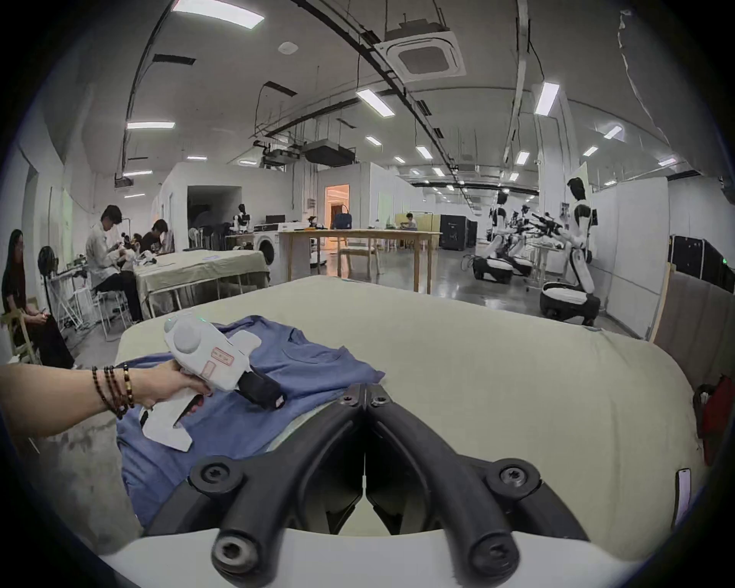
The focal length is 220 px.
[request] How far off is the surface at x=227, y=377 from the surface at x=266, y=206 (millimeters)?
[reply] 7860 millimeters
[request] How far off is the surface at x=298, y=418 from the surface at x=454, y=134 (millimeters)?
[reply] 9669 millimeters
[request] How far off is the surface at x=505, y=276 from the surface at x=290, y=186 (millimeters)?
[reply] 7577 millimeters
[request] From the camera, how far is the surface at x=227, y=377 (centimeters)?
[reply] 24.3 centimeters
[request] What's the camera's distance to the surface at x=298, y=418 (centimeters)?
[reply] 31.3 centimeters
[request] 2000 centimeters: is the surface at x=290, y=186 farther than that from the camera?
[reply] No
